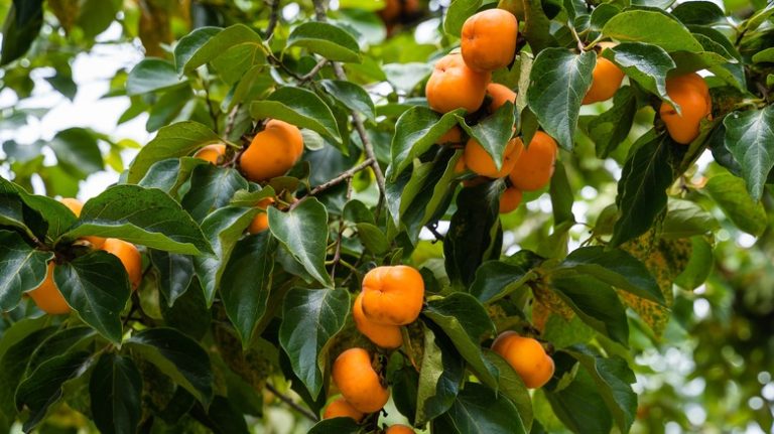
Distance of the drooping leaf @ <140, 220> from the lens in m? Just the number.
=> 1.32
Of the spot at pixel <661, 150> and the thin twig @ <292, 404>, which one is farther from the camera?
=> thin twig @ <292, 404>
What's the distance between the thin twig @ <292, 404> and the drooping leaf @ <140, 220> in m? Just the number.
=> 0.58
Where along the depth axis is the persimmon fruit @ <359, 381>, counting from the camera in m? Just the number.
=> 1.34
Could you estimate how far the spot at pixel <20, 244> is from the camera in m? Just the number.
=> 1.31
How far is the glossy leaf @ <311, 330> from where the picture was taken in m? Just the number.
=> 1.36
